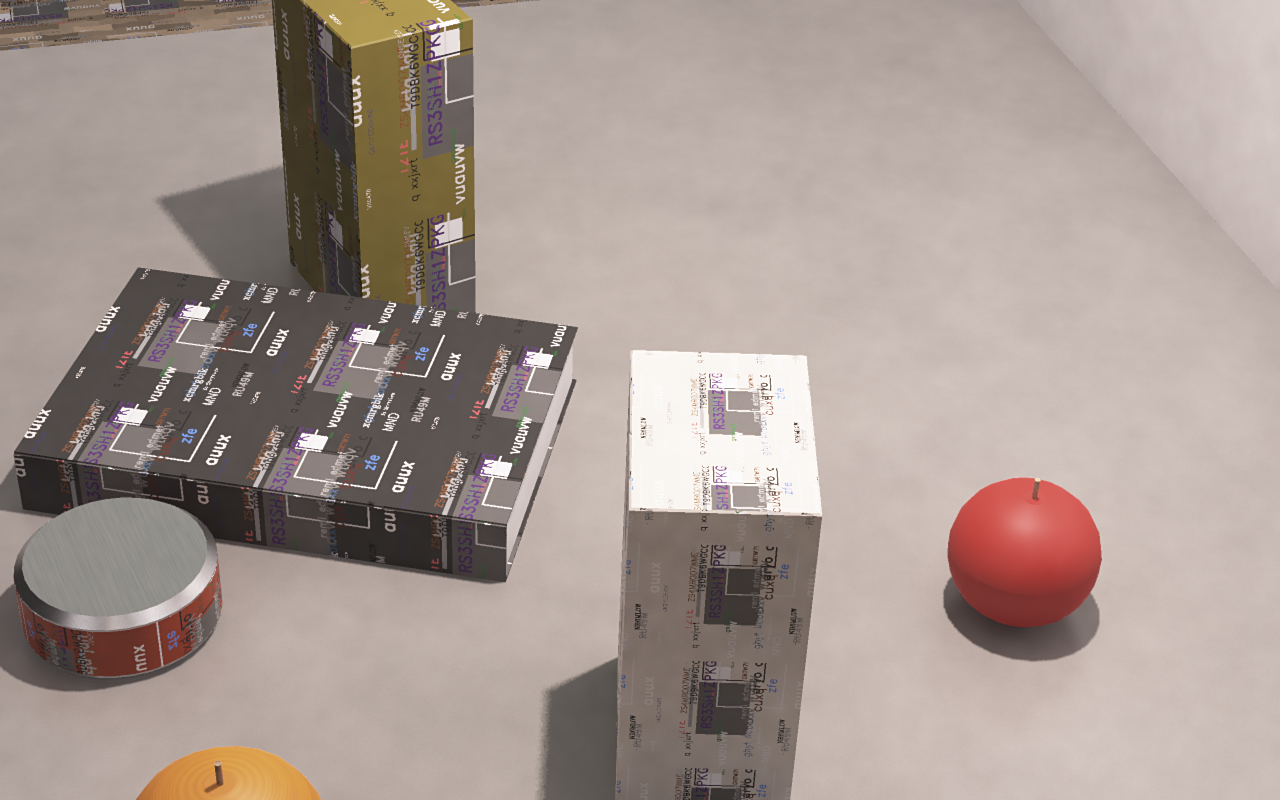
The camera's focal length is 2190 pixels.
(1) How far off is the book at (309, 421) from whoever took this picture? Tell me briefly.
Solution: 1.014 m or so.
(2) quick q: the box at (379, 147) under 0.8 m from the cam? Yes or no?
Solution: no
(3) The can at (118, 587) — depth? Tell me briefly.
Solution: 0.915 m.
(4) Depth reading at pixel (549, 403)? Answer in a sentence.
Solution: That's 1.032 m.
